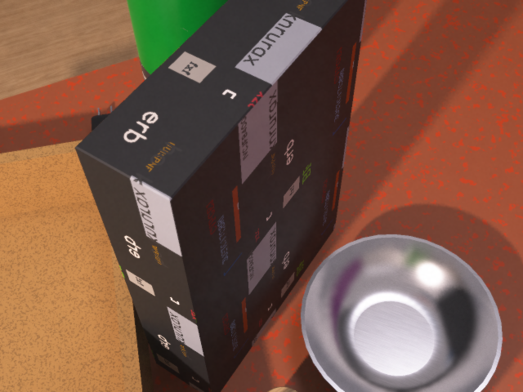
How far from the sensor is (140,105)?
0.33 metres

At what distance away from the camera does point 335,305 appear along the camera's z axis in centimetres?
55.8

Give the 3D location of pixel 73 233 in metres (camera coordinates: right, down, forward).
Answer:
(-0.170, 0.034, 0.612)

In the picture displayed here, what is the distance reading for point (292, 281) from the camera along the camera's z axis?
0.56 meters

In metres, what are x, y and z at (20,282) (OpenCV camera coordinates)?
(-0.207, 0.075, 0.584)

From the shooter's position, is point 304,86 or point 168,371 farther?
point 168,371

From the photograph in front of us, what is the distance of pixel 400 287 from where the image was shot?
1.878ft

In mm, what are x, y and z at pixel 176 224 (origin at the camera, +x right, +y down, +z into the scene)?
(-40, 14, 318)

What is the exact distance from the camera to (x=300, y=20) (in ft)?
1.20

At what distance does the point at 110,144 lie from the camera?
0.32m

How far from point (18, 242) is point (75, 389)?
0.501 feet

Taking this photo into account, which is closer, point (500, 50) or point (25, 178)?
point (25, 178)

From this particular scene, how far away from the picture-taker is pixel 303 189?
1.548 ft

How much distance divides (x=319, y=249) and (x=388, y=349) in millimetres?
107

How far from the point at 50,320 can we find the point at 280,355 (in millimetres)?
193

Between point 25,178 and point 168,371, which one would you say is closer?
point 168,371

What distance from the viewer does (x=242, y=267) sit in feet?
1.42

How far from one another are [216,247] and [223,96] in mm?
88

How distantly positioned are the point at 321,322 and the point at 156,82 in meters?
0.28

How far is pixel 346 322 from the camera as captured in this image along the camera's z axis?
1.828ft

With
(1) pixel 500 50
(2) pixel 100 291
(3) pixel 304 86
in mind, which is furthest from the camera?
(1) pixel 500 50

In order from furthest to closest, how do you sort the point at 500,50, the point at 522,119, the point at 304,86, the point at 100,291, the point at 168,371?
the point at 500,50 → the point at 522,119 → the point at 100,291 → the point at 168,371 → the point at 304,86

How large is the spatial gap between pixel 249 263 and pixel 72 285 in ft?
0.69
